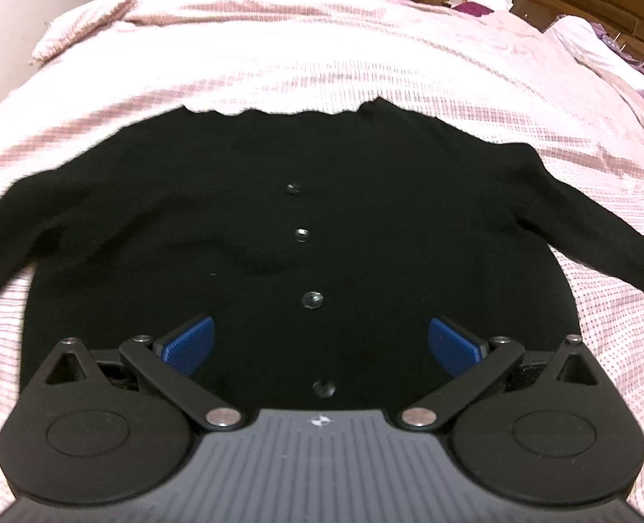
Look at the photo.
Of the pair the spot at pixel (406, 339) and the spot at pixel (574, 111), the one farther out is the spot at pixel (574, 111).
The camera sees the spot at pixel (406, 293) at a depth of 21.9cm.
Relative to the camera, the spot at pixel (557, 189) sits at a depth of 29.8cm.
Of the spot at pixel (397, 33) and the spot at pixel (558, 372), the lower depth value goes to the spot at pixel (558, 372).
The spot at pixel (257, 131) sits 33.0cm from the camera.
A string stretched from the spot at pixel (257, 131) to the spot at pixel (557, 189) would measure 33.9cm.
